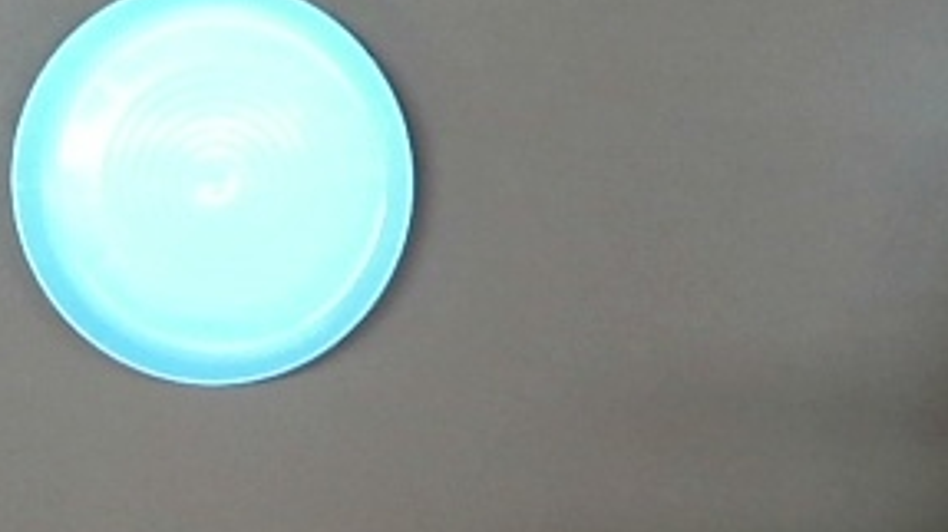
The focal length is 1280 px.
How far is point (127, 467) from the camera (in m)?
0.62
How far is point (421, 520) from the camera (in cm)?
61.9
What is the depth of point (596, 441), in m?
0.61
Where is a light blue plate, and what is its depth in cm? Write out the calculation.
Location: (213, 160)
Opposite edges: (70, 39), (355, 324)
Apparent span = √((355 - 70)² + (324 - 39)²) = 403 px
True span ≈ 18.5 cm
Distance from the camera = focal length × true span / apparent span = 1280 × 18.5 / 403 = 58.8 cm
